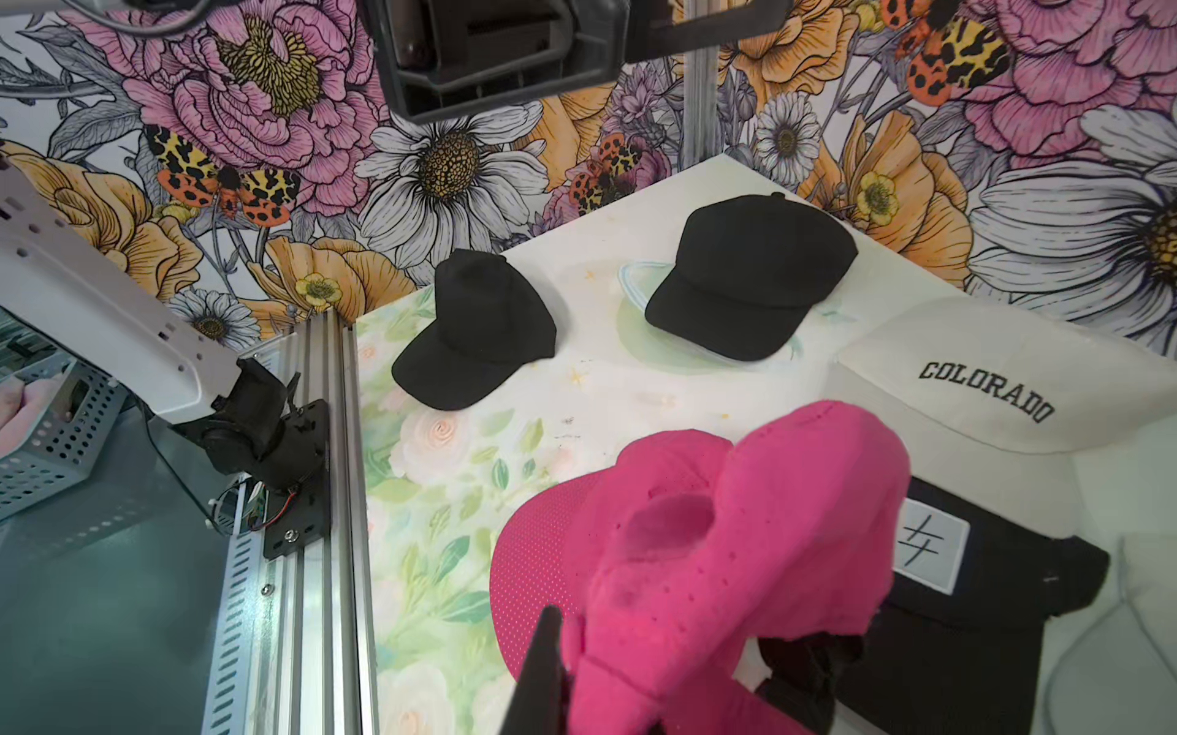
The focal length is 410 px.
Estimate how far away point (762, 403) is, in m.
0.43
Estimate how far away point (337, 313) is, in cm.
70.0
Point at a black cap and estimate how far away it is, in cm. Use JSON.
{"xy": [492, 330], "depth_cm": 50.8}
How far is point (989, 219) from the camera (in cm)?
41.9
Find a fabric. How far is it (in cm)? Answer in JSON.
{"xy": [999, 373], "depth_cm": 31.7}
